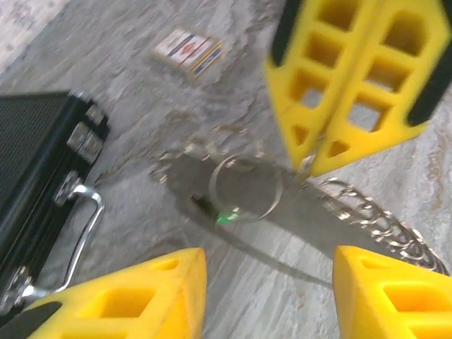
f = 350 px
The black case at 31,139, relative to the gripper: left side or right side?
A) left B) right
A)
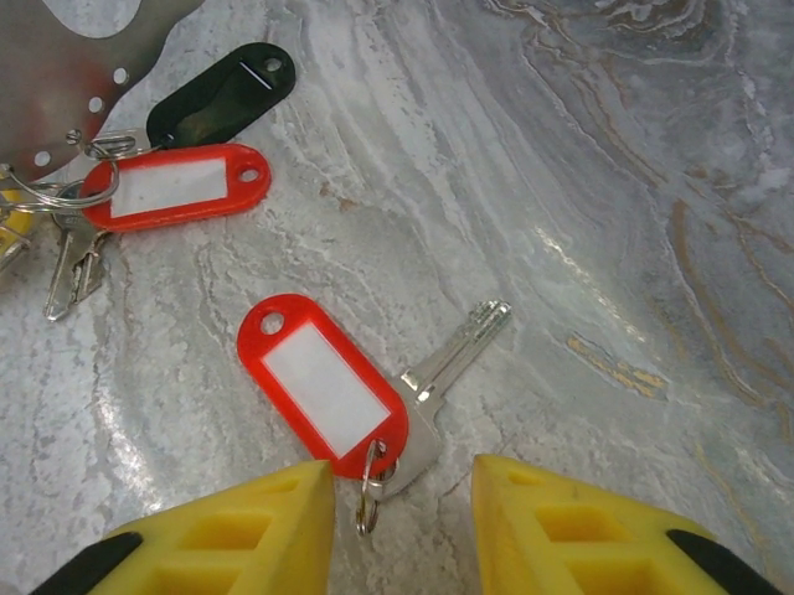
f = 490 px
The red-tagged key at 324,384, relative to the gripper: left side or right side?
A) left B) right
A)
